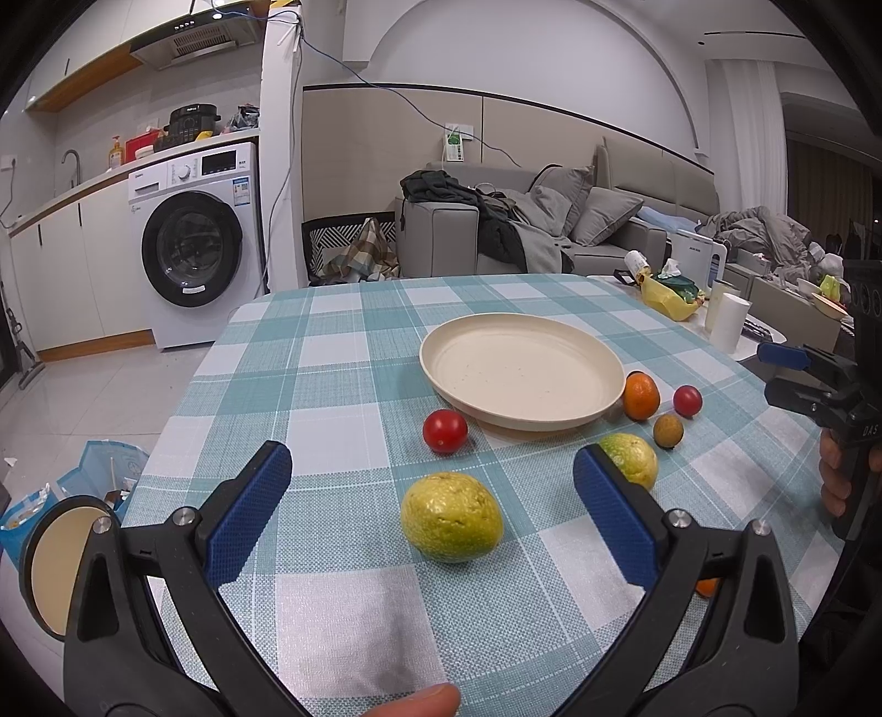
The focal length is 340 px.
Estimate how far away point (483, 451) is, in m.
0.250
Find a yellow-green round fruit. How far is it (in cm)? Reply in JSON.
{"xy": [451, 519], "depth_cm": 14.7}
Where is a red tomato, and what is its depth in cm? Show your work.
Pixel: (445, 429)
Edge pixels: (445, 409), (445, 454)
Span in the image = 454 − 409 = 45 px
Real span ≈ 3.3 cm
Depth = focal length × real span ÷ span in the image = 340 × 3.3 ÷ 45 = 24.9 cm
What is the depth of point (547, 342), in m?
0.389
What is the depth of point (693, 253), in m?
0.846
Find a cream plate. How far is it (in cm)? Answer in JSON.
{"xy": [519, 372], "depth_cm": 34.3}
